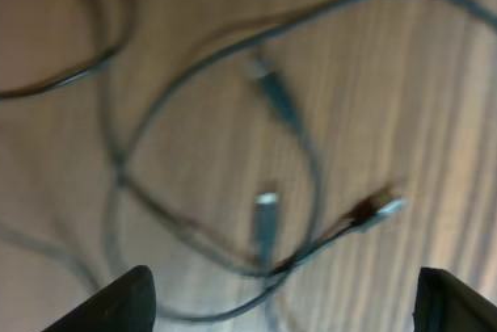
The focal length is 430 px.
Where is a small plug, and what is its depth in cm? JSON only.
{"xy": [384, 204], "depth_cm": 23.5}
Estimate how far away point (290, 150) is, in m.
0.238
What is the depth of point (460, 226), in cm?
23.1
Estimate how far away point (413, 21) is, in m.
0.220
